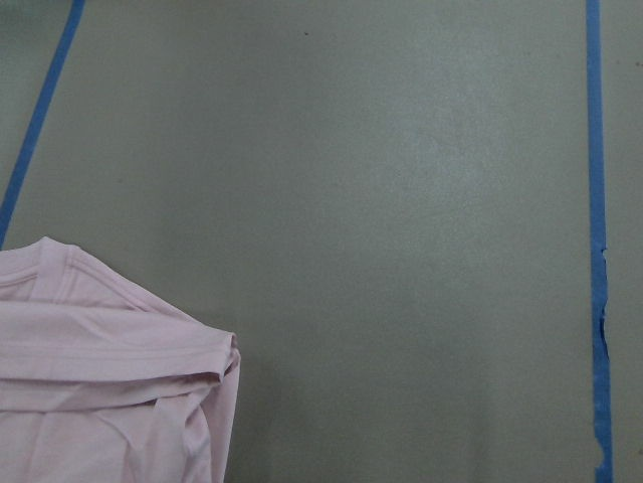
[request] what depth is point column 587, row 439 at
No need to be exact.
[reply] Looks like 271 mm.
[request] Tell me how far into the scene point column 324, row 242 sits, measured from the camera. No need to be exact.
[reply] Estimated at 311 mm.
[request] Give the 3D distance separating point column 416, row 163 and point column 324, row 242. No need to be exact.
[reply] Straight line: 86 mm.
